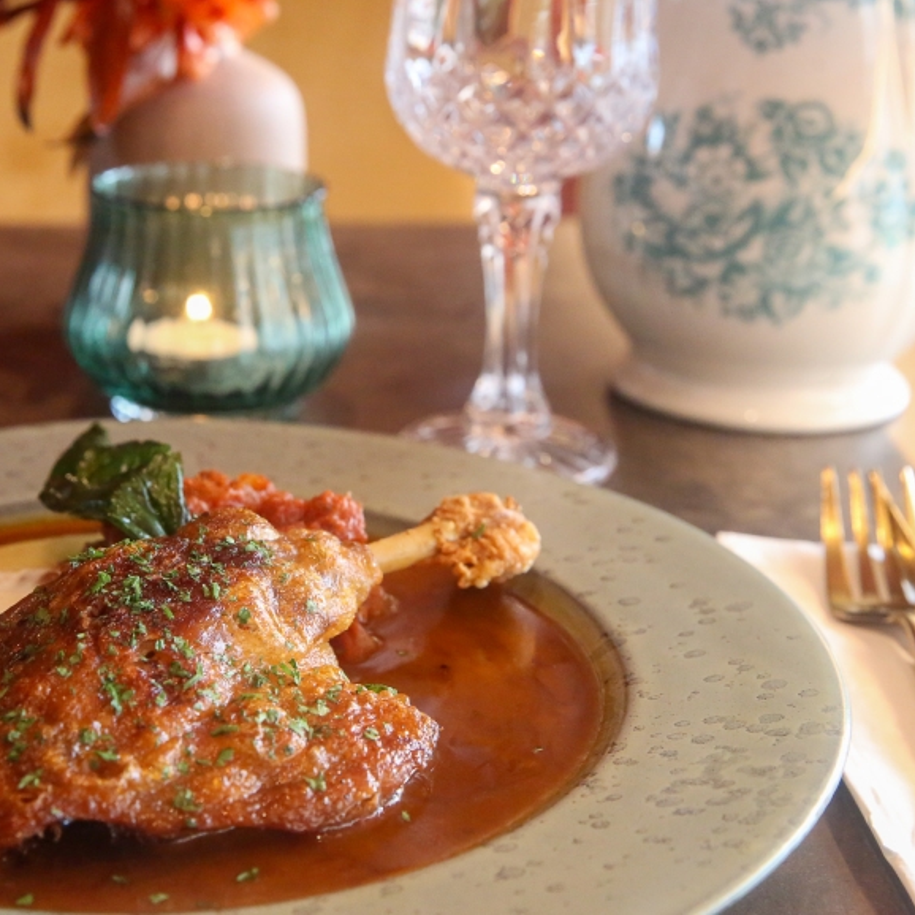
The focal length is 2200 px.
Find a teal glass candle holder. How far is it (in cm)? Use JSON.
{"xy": [208, 290], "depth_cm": 69.1}
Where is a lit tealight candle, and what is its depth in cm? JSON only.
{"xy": [192, 334], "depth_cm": 69.2}
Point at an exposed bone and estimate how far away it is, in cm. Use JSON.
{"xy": [466, 540], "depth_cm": 56.2}
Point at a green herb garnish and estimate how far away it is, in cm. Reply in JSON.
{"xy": [119, 485], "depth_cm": 56.2}
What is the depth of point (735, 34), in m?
0.687
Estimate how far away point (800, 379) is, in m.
0.727
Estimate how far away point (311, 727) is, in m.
0.486
